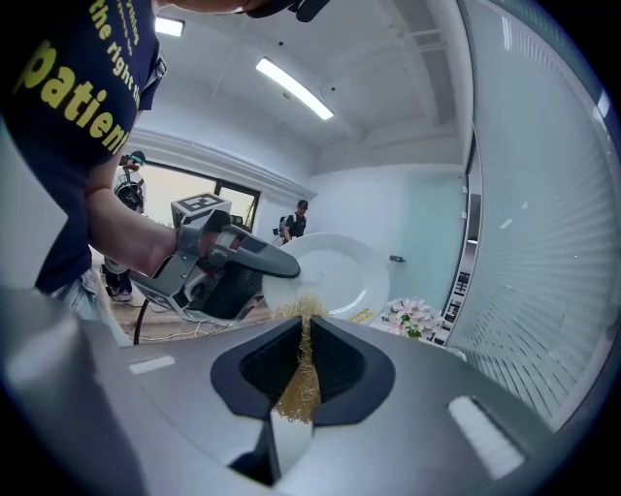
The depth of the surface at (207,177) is 2.300 m.
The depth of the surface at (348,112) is 2.135 m.
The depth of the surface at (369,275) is 0.177 m.
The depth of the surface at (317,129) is 2.738 m.
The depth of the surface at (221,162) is 2.149 m.
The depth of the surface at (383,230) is 2.130 m.
